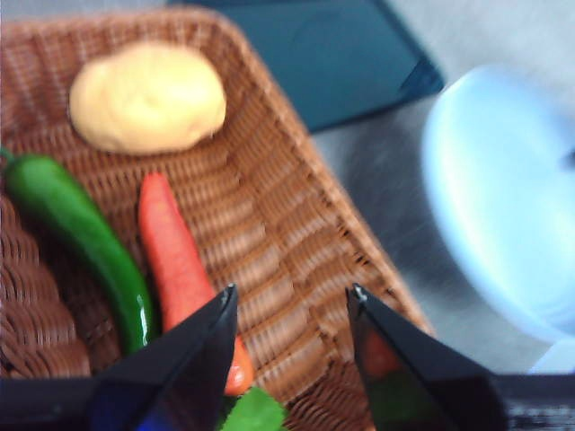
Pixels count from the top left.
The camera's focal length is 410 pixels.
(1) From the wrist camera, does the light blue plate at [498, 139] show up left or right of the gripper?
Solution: From the hand's current position, the light blue plate at [498, 139] is to the right.
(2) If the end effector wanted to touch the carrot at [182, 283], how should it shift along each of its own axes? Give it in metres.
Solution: The TCP reaches the carrot at [182, 283] after a tool-frame translation of 0.062 metres to the left, 0.042 metres down and 0.091 metres forward.
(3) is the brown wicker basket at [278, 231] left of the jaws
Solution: yes
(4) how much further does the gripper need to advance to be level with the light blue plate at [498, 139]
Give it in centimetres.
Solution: The forward distance from the fingertips along the gripper's pointing direction to the light blue plate at [498, 139] is 28.2 centimetres.
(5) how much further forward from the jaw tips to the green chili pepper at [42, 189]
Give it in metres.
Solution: The approach depth from the fingertips to the green chili pepper at [42, 189] is about 0.105 metres.
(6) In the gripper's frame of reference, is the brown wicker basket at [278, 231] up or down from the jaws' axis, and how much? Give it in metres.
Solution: The up/down move of the end effector in its own frame that lines it up with the brown wicker basket at [278, 231] is 0.039 metres down.
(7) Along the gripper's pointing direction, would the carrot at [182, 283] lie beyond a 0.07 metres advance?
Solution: yes
